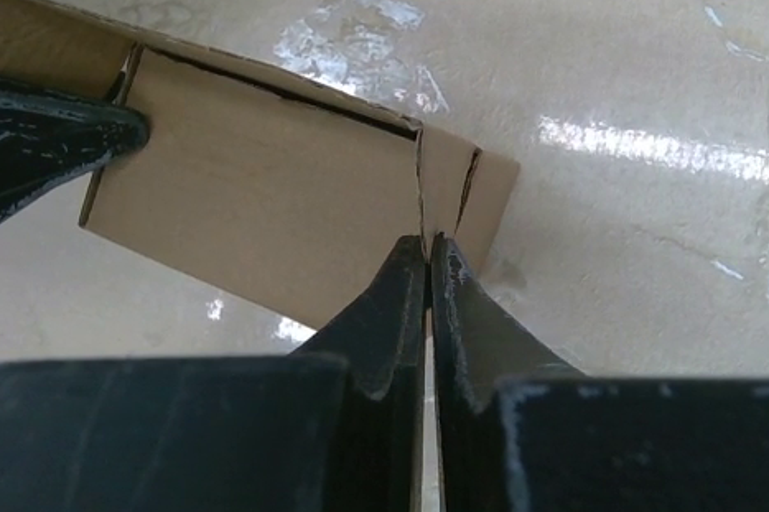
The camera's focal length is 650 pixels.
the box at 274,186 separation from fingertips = 2.1 in
